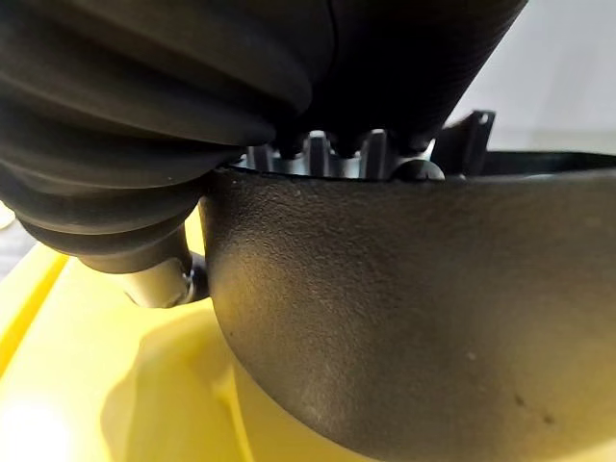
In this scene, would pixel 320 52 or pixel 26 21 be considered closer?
pixel 26 21

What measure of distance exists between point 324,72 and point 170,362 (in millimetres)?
127

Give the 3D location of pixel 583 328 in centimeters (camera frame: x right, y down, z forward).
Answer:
(5.1, 1.6, 5.2)

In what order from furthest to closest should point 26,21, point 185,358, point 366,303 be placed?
point 185,358
point 366,303
point 26,21

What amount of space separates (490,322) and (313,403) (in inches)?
1.96

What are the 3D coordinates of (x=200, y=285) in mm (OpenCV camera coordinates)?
(-34, 14, 98)

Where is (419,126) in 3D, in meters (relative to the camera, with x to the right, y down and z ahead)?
(0.038, -0.037, 0.093)

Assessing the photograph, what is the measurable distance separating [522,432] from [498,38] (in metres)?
0.09

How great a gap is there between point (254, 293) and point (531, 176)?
0.06 m

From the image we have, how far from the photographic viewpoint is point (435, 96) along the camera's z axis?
3.07 inches

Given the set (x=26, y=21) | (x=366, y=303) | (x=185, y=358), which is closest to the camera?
(x=26, y=21)

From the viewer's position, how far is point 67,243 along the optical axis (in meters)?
0.07

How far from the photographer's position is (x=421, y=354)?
61 millimetres

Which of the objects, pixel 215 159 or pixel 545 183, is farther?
pixel 215 159

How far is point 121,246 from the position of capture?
0.07 metres

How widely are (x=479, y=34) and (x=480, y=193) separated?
4.0 cm

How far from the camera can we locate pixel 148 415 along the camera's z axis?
4.52 inches

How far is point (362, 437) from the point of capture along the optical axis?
0.245 feet

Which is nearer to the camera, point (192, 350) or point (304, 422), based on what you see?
point (304, 422)

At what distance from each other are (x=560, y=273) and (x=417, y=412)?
0.04 m

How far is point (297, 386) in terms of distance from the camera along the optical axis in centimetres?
8.0

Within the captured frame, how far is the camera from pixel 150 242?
0.234 ft

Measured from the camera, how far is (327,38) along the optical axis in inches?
2.44
